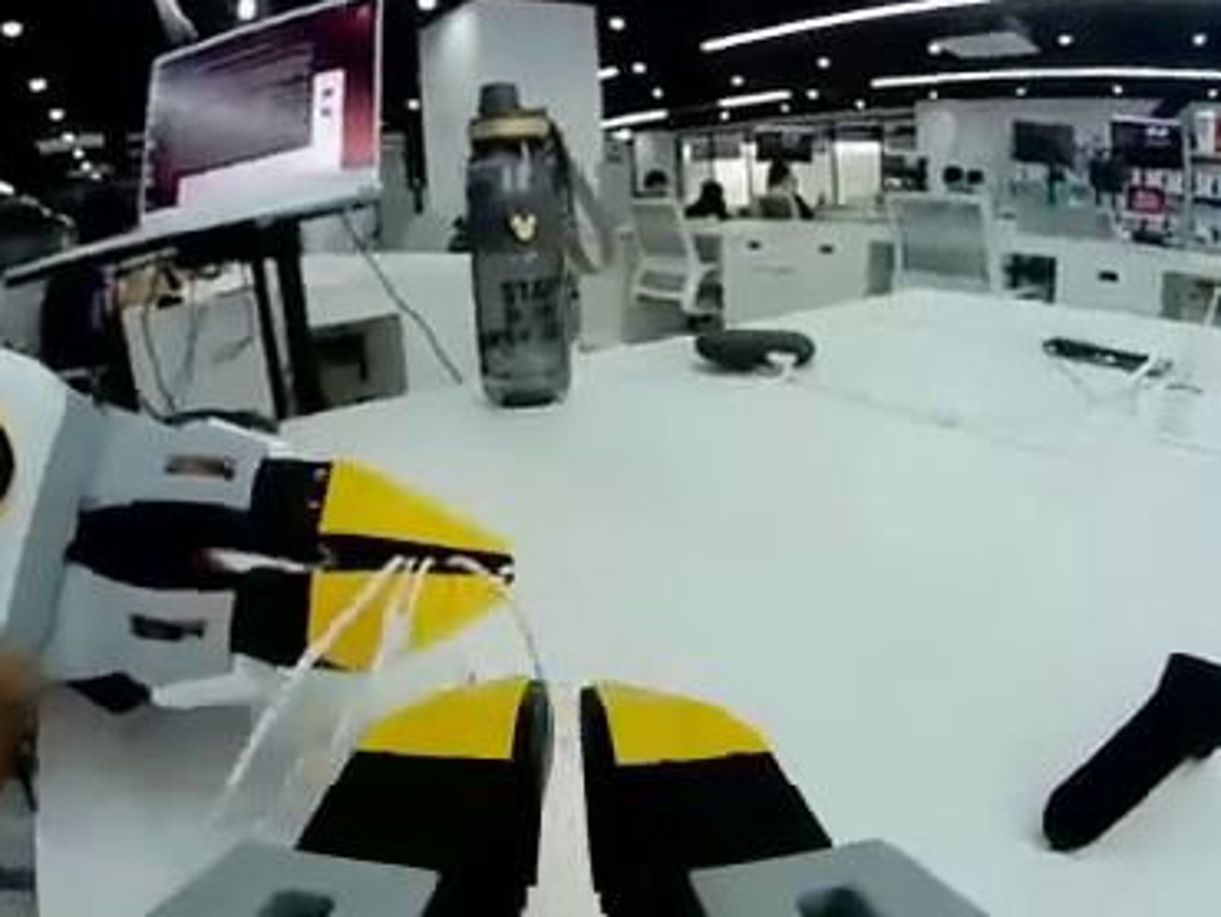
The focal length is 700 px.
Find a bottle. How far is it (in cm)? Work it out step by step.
Position in the image: (519, 183)
Edge pixels: (470, 244), (565, 244)
Span in pixels = 565 - 470 = 95 px
True span ≈ 7.2 cm
Depth = focal length × true span / span in pixels = 700 × 7.2 / 95 = 53.1 cm
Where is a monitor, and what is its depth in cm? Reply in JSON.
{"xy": [262, 110], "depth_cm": 72.8}
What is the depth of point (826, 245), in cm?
271.7
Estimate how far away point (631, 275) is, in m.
3.68
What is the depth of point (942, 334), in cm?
71.4
